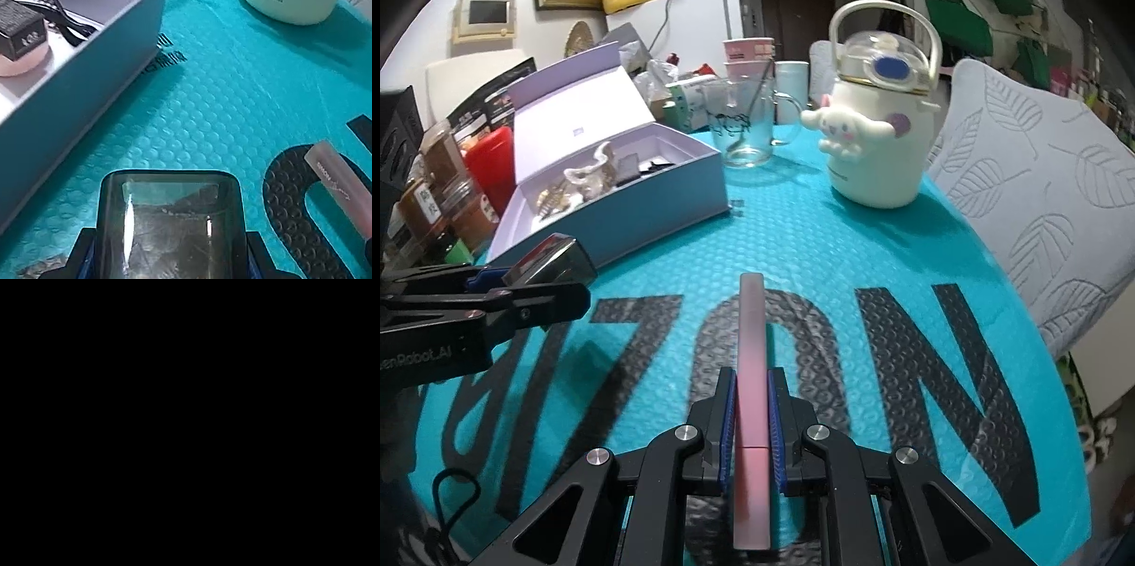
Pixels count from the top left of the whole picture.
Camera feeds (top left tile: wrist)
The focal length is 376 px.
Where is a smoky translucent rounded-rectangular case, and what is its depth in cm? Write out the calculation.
Position in the image: (168, 247)
Endpoints: (95, 249), (247, 252)
Size in the image = sqrt((247 - 95)**2 + (252 - 249)**2) = 152 px
Physical size ~ 4.2 cm
Depth = focal length * physical size / size in the image = 376 * 4.2 / 152 = 10.4 cm
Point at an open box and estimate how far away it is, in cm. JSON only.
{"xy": [20, 118], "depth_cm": 14.2}
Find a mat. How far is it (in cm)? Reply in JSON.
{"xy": [229, 106], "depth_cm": 23.2}
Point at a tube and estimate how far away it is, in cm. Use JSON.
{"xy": [352, 197], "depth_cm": 17.0}
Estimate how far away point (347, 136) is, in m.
0.234
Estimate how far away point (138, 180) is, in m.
0.109
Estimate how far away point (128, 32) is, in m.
0.197
